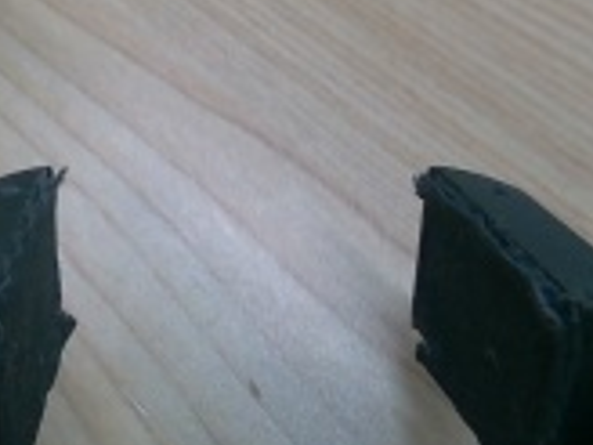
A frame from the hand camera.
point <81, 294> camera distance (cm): 12
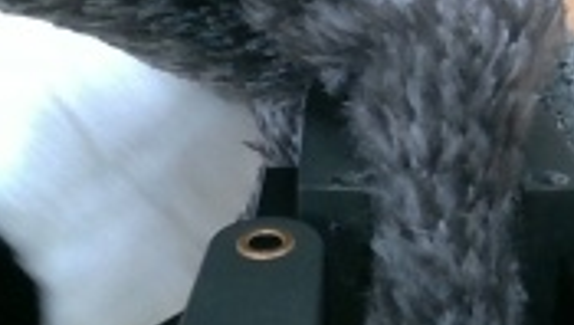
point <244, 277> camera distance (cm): 7
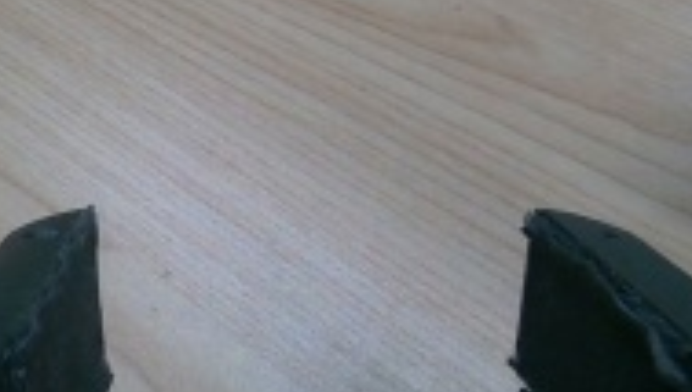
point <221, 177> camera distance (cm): 17
